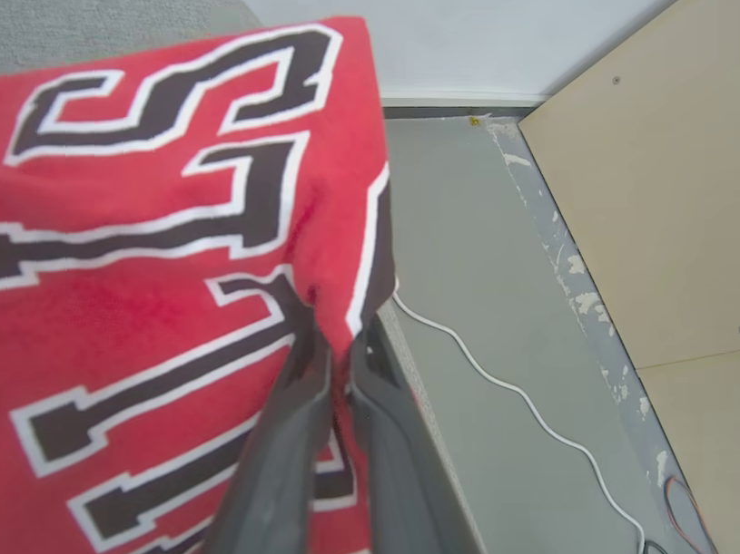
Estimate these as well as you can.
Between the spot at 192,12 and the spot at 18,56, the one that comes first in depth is the spot at 18,56.
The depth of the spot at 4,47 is 19.5 cm.
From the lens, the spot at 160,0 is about 26.0 cm away.
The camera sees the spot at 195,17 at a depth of 26.8 cm.
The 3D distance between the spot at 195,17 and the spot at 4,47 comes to 10.7 cm.
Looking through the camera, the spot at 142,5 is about 25.0 cm away.
